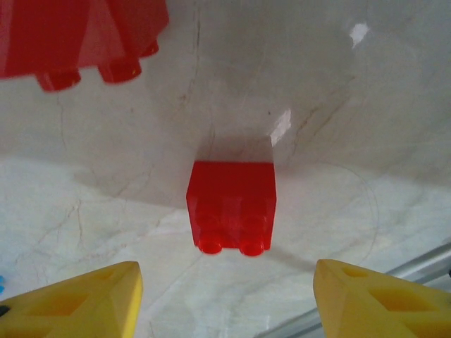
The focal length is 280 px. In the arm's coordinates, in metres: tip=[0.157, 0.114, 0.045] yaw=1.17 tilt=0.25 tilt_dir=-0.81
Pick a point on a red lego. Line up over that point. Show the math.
Red lego: at (231, 208)
Where the gripper would land: (230, 235)
Gap right in the picture ≈ 0.000 m
Gap up in the picture ≈ 0.014 m
Picture right, in the arm's axes = (cos(yaw), sin(yaw)) = (cos(1.17), sin(1.17)) = (0.390, 0.921)
Picture up, in the arm's axes = (-sin(yaw), cos(yaw)) = (-0.921, 0.390)
Move = gap right × picture right + gap up × picture up = 0.000 × (0.390, 0.921) + 0.014 × (-0.921, 0.390) = (-0.013, 0.005) m
Target = tip + move = (0.157, 0.114) + (-0.013, 0.005) = (0.144, 0.119) m
Distance to move = √((-0.013)² + 0.005²) = 0.014 m
Already lined up (within 0.02 m)? 0.014 < 0.02, so yes
